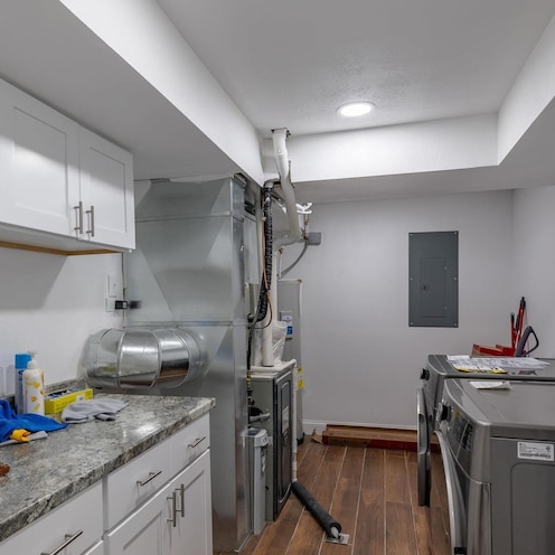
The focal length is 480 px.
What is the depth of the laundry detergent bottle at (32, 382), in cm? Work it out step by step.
Edges: (32, 356), (34, 414)
Actual size: about 21.1 cm
Size in pixels = sqrt((34 - 32)^2 + (414 - 356)^2) = 58 px
Distance from the camera = focal length * actual size / size in pixels = 480 * 21.1 / 58 = 174.6 cm
